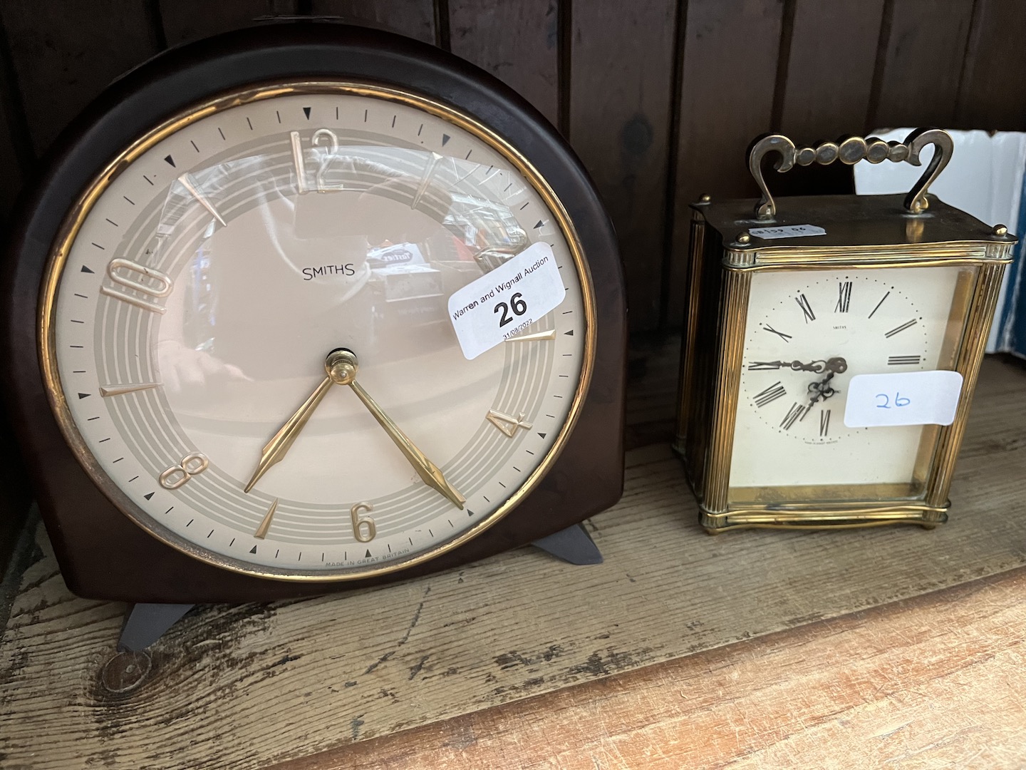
Q: I'm about to grab the brass bezel frame at (246, 98). How wide is it in inches? Reply in plain English.
A: It measures about 6.5 inches.
Q: Width of the brass carriage clock at (832, 347) please. Report lengths in inches. Reply in plain English.
A: Roughly 4.2 inches.
Q: How broad is the cream clock dial at (313, 334) in inches? Reply in plain English.
A: Maybe 6.6 inches.
Q: From where this photo was taken, how far away is the brass carriage clock at (832, 347) in inches? Reply in plain English.
A: 16.2 inches, roughly.
